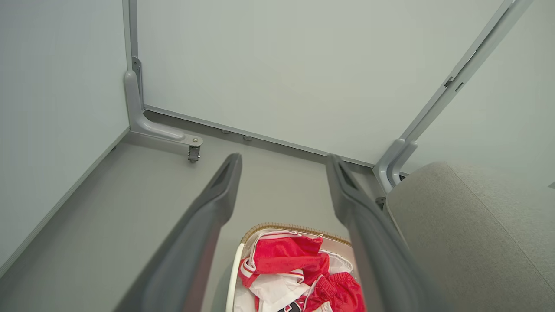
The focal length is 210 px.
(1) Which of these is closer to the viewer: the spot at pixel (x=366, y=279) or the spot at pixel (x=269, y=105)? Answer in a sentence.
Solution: The spot at pixel (x=366, y=279) is the nearer one.
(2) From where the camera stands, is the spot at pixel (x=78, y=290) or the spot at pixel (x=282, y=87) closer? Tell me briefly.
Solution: The spot at pixel (x=78, y=290).
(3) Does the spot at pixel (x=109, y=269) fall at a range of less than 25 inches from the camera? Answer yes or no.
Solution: yes
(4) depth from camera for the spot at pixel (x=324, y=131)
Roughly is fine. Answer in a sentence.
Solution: The depth is 32 inches.
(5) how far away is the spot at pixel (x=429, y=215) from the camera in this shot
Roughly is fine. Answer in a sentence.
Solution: The spot at pixel (x=429, y=215) sits about 21 inches away.
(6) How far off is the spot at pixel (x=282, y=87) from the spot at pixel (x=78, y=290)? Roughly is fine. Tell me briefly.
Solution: Around 27 inches.
